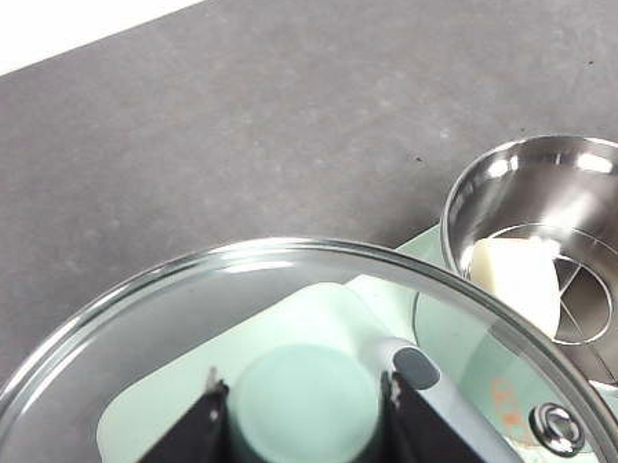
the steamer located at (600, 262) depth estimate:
39 cm
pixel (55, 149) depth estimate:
53 cm
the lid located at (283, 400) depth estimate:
11 cm
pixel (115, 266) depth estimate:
46 cm
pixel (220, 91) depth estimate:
58 cm
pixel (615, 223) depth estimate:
38 cm
